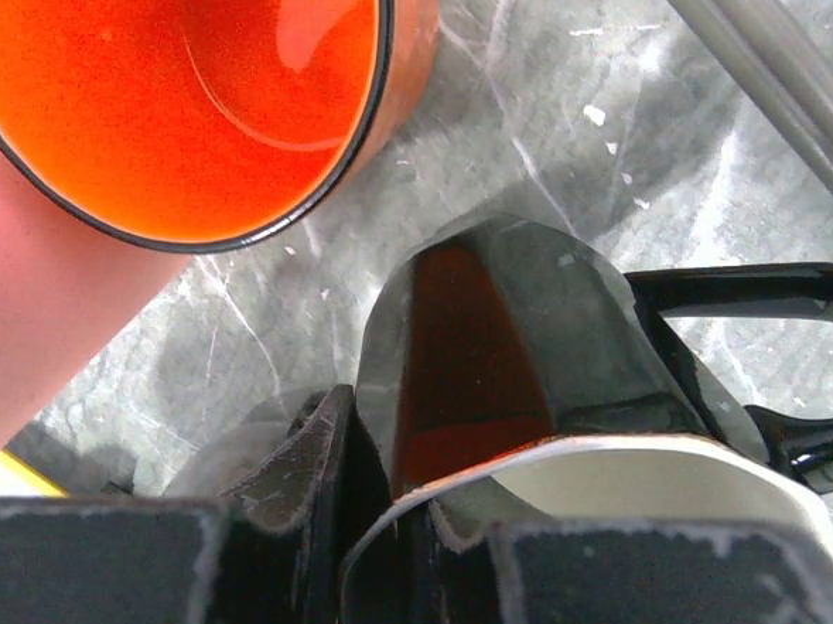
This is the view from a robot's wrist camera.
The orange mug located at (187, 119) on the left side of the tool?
Yes

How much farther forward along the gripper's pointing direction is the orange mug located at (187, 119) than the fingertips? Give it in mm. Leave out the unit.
64

